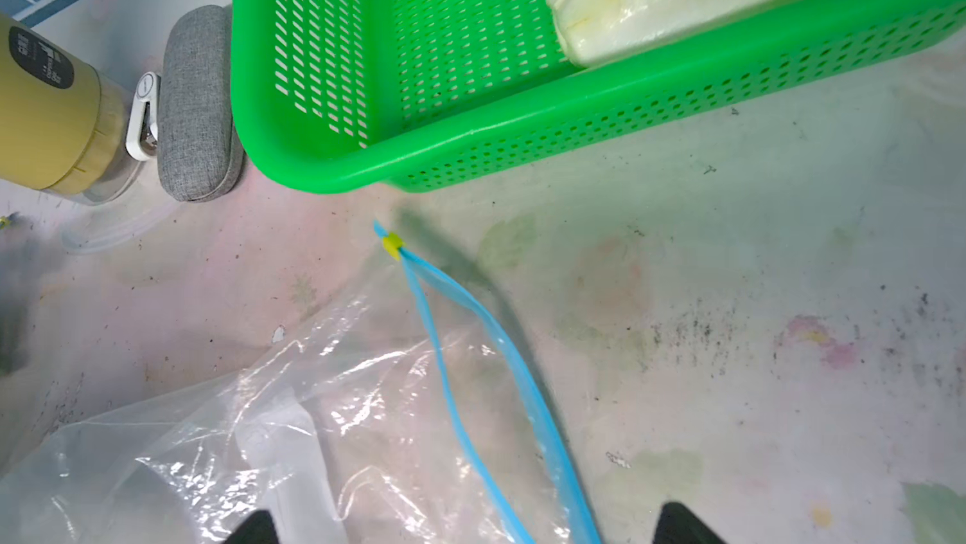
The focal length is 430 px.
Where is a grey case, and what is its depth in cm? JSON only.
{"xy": [200, 154], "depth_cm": 32.8}
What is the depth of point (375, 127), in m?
0.297
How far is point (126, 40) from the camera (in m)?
0.454
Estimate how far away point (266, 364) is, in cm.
30.3
